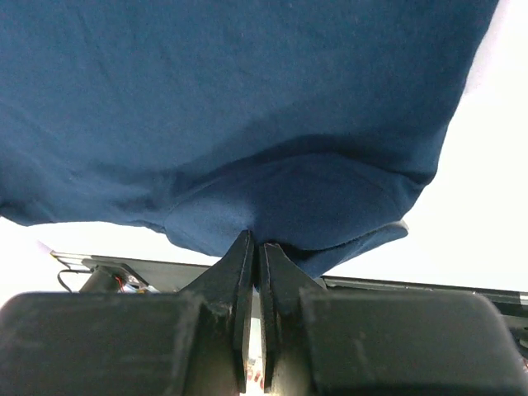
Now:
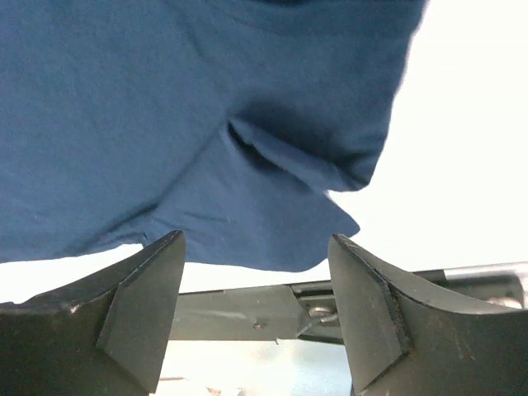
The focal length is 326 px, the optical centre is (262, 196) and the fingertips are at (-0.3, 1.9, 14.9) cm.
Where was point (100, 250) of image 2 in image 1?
[125, 224]
